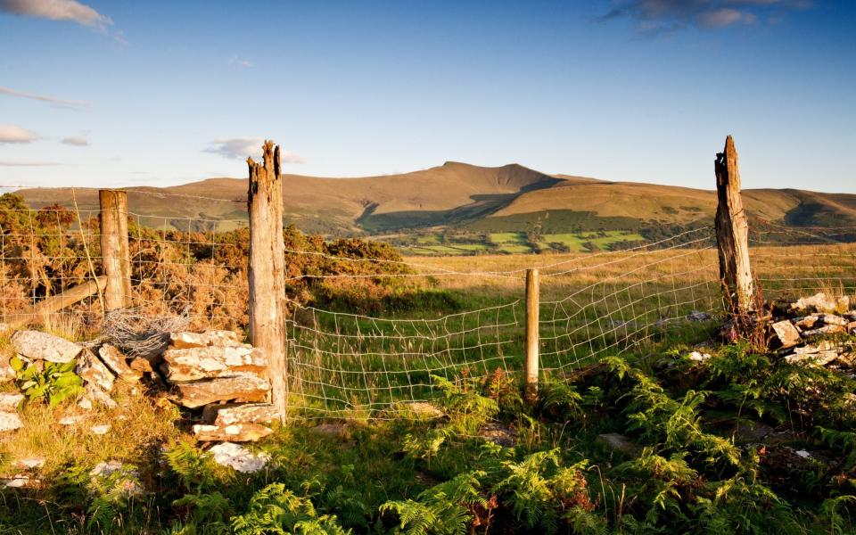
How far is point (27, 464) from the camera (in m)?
5.148
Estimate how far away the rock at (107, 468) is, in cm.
521.5
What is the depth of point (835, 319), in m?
7.703
